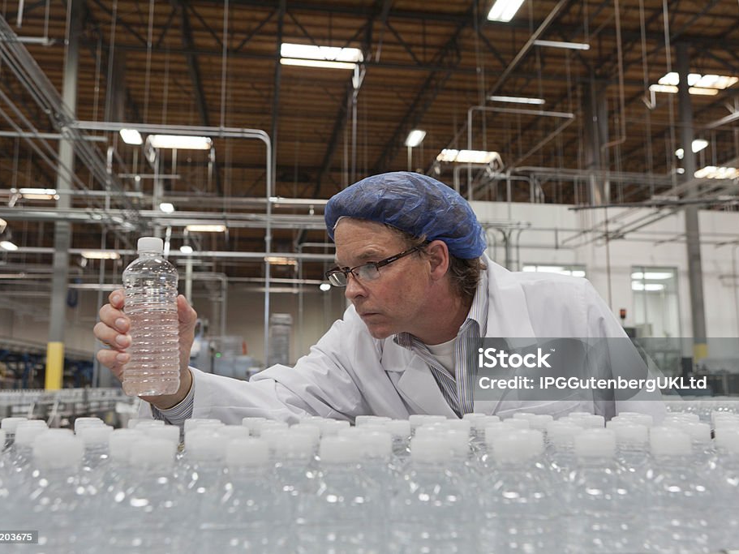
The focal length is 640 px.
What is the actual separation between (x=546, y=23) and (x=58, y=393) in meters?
5.25

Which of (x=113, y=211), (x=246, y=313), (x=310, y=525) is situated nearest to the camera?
(x=310, y=525)

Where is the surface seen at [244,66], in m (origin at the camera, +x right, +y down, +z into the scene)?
(-1.75, -2.95, 9.09)

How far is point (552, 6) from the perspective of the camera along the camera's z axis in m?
7.81

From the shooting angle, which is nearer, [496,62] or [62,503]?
[62,503]

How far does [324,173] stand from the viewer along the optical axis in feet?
42.7

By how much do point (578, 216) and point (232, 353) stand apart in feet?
19.8

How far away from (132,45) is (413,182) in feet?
26.7

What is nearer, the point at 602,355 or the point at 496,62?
the point at 602,355

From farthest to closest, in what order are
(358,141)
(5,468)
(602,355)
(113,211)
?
(358,141)
(113,211)
(602,355)
(5,468)

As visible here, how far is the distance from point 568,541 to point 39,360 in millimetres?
11262

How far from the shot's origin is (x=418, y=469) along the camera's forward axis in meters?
0.68

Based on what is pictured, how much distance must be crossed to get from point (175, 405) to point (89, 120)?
10899 millimetres

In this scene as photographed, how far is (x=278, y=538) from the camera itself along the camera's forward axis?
0.59 m

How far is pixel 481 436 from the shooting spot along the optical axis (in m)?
0.90

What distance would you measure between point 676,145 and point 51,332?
34.1 ft

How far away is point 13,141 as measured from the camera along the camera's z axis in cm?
1048

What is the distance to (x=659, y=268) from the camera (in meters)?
9.23

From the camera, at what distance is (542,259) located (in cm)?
876

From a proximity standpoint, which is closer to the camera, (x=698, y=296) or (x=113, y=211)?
(x=113, y=211)

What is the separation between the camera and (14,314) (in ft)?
51.4

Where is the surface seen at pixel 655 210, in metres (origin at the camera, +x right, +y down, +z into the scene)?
(3.76, -0.88, 8.39)

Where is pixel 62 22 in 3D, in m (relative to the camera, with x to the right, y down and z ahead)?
(-3.73, -3.09, 7.92)
